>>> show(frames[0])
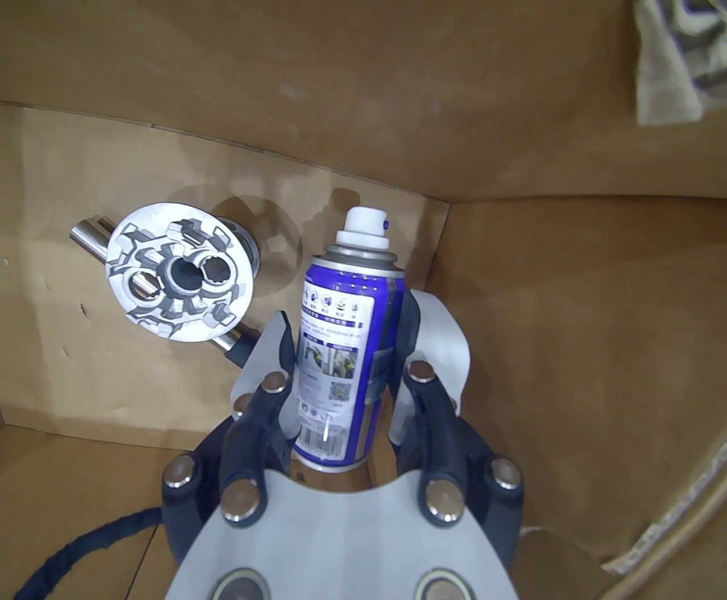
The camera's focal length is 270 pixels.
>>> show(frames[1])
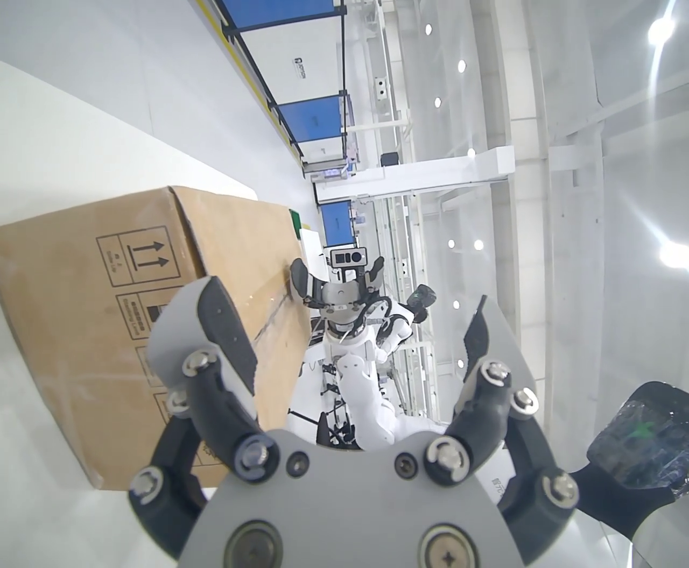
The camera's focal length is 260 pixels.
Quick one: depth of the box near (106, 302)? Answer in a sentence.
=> The distance between the lens and the box near (106, 302) is 16.5 centimetres.
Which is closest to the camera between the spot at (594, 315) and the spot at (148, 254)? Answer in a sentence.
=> Depth-wise, of the spot at (594, 315) and the spot at (148, 254), the nearer is the spot at (148, 254).
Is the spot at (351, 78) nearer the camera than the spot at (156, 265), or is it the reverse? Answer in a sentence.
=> In the comparison between the spot at (351, 78) and the spot at (156, 265), the closer to the camera is the spot at (156, 265).
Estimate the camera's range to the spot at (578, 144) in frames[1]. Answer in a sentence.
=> The range from the camera to the spot at (578, 144) in frames[1] is 367.6 centimetres.
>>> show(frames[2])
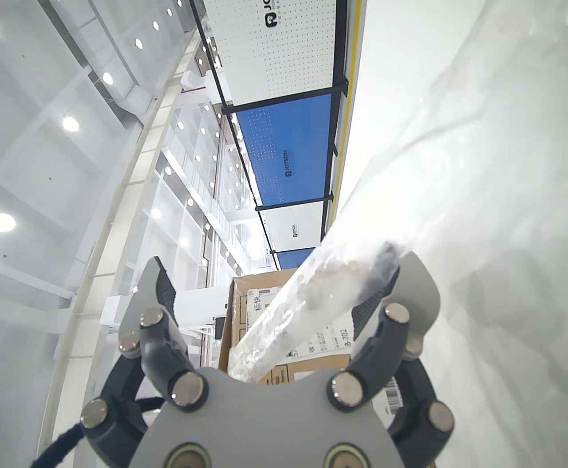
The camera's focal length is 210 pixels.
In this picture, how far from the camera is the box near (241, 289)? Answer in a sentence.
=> Relative to the camera, the box near (241, 289) sits at a depth of 24.9 centimetres.
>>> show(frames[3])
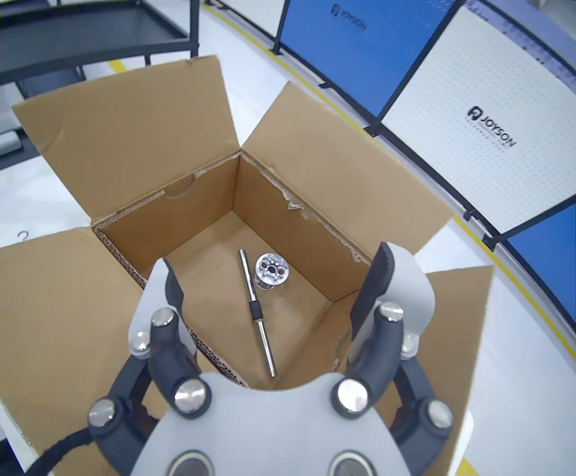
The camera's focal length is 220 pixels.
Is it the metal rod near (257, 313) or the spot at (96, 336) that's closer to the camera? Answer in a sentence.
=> Measured from the camera, the closer of the metal rod near (257, 313) and the spot at (96, 336) is the spot at (96, 336).
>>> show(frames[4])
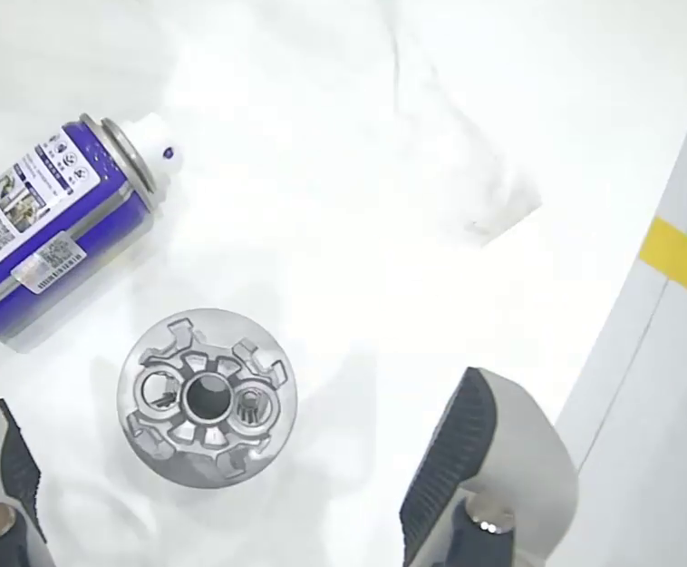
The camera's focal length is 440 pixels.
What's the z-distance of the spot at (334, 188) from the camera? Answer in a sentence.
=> The spot at (334, 188) has a depth from the camera of 21.0 centimetres.
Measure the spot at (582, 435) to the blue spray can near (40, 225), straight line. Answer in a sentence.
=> The blue spray can near (40, 225) lies at a distance from the spot at (582, 435) of about 96.8 centimetres.
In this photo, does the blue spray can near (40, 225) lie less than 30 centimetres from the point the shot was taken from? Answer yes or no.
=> yes
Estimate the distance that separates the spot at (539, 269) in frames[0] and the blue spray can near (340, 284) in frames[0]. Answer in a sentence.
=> Going straight from the spot at (539, 269) in frames[0] to the blue spray can near (340, 284) in frames[0] covers 7.5 centimetres.
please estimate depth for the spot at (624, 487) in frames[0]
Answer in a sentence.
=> The distance from the camera to the spot at (624, 487) in frames[0] comes out to 6.4 centimetres.
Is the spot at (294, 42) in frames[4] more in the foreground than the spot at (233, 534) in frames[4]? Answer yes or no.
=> no
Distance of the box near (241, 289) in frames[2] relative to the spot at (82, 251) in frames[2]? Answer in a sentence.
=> The spot at (82, 251) in frames[2] and the box near (241, 289) in frames[2] are 480.9 centimetres apart.
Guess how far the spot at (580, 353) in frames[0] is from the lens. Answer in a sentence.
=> The image puts the spot at (580, 353) in frames[0] at a depth of 8.2 centimetres.
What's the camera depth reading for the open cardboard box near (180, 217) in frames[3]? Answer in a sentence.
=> The distance between the lens and the open cardboard box near (180, 217) in frames[3] is 34.1 centimetres.
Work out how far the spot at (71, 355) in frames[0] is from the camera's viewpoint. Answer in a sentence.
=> Looking through the camera, the spot at (71, 355) in frames[0] is about 16.4 centimetres away.
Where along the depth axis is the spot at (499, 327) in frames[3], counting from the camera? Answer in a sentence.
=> The estimated depth of the spot at (499, 327) in frames[3] from the camera is 138.8 centimetres.
